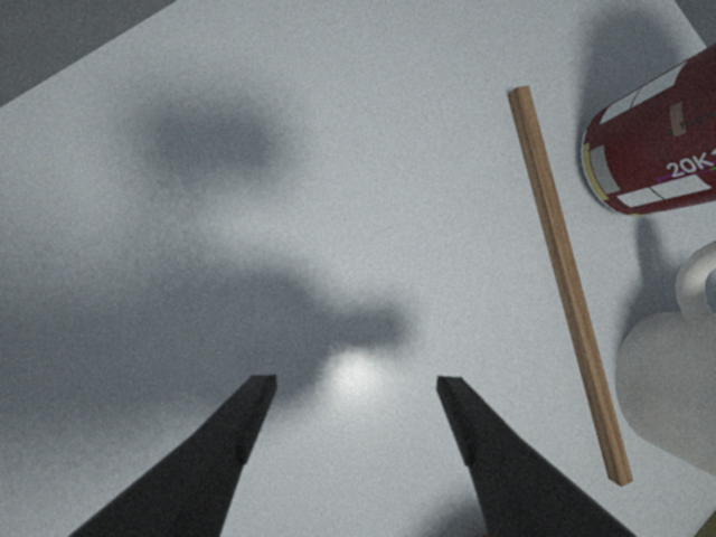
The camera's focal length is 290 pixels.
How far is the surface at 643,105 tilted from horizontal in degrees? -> 89
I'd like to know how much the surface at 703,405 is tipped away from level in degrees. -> 88
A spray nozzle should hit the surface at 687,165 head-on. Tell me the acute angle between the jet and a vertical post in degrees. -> 90
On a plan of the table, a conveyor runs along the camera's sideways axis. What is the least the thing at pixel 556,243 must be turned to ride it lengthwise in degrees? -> 75
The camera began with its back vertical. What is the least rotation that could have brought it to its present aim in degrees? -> 79
